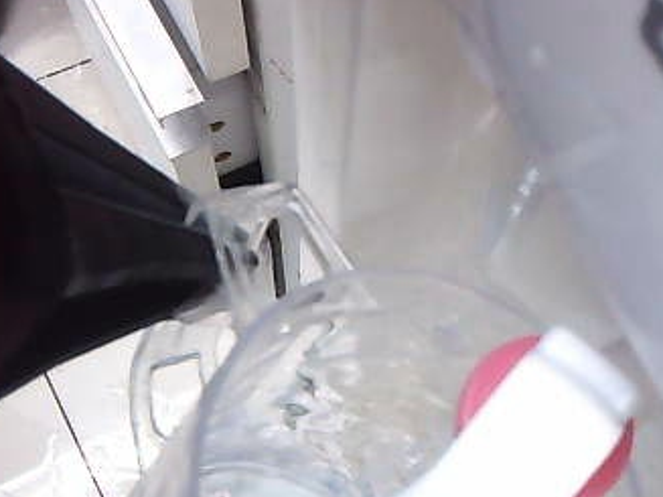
Could you check which is nearer to the camera, point (142,323) or point (230,17)?
Answer:
point (142,323)
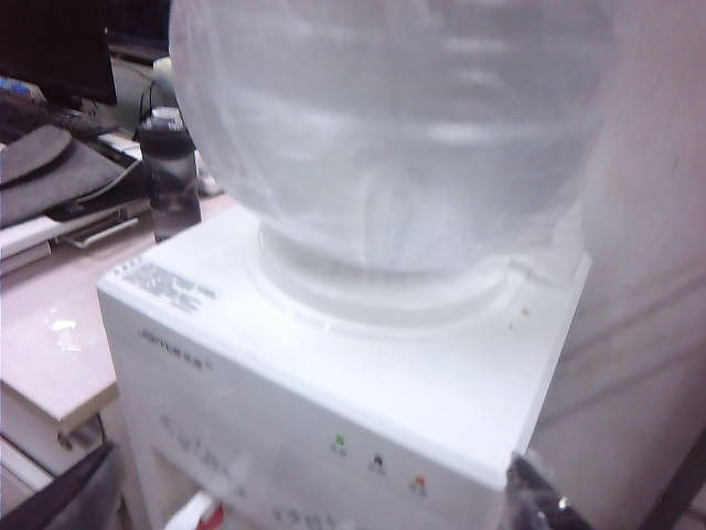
Could you check which is nearer to the camera, point (1,268) or point (467,49)?
Answer:
point (467,49)
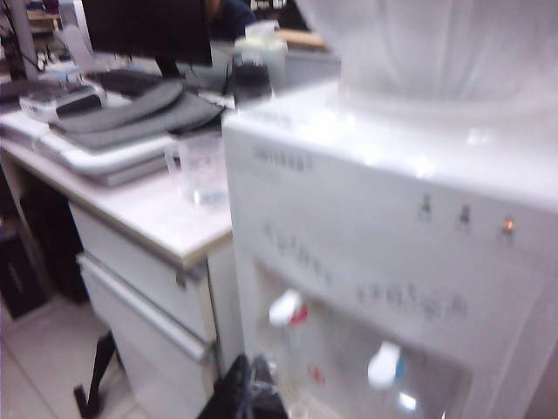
Could you check which is nearer to the camera, point (95,163) or point (81,339)?
Answer:
point (95,163)
